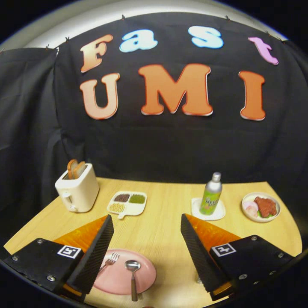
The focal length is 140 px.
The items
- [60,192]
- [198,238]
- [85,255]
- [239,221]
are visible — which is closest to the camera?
[85,255]

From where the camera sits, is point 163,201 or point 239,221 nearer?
point 239,221

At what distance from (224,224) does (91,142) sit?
930mm

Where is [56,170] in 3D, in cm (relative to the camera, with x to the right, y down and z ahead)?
(-73.9, 13.6, 87.2)

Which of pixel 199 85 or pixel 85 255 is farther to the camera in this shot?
pixel 199 85

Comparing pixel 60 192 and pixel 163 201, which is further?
pixel 163 201

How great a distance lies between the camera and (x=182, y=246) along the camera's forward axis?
0.338m

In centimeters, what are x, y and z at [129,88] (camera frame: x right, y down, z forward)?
(-13.0, -40.6, 67.4)

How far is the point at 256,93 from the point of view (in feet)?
1.658

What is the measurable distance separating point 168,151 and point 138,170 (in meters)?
0.250

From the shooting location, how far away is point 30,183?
0.727 meters

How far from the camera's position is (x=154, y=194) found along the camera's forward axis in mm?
664

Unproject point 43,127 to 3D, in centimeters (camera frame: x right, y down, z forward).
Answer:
(-78.0, -22.7, 75.3)

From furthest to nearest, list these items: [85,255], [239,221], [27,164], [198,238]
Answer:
[27,164], [239,221], [198,238], [85,255]

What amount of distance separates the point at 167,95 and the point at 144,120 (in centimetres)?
20.0

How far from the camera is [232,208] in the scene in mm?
482

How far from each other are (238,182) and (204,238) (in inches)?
31.61

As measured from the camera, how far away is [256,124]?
1.883 feet

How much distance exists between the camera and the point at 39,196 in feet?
2.582

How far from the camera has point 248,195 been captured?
50.2 centimetres

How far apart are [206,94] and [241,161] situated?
44.8cm

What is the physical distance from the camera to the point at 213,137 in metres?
0.673

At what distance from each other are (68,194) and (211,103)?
0.775 metres
